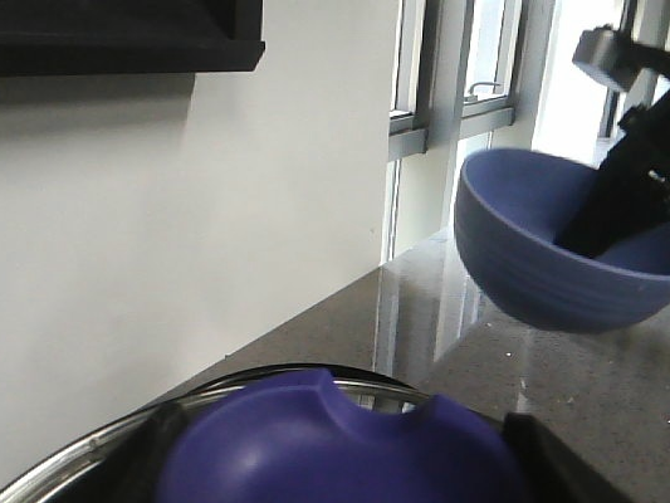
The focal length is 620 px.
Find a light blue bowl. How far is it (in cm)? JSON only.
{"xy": [519, 195], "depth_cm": 41.5}
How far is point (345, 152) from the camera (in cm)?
75.4
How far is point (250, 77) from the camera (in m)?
0.575
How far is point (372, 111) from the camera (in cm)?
78.5
